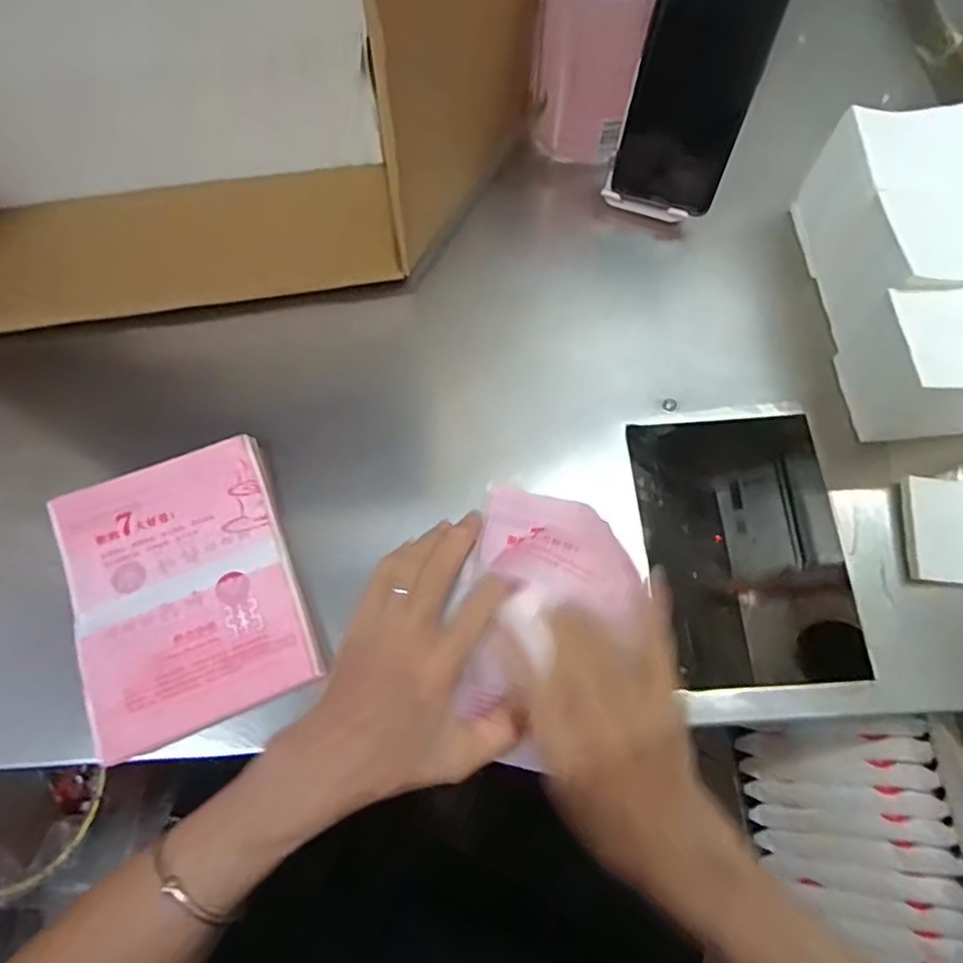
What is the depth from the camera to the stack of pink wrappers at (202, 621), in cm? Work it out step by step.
Edge pixels: (134, 471), (211, 726)
True size parallel to the image plane: about 16.0 cm
Size in pixels = sqrt((211 - 134)^2 + (726 - 471)^2) = 266 px
Focal length: about 610 px
Depth = focal length * true size / size in pixels = 610 * 16.0 / 266 = 36.7 cm
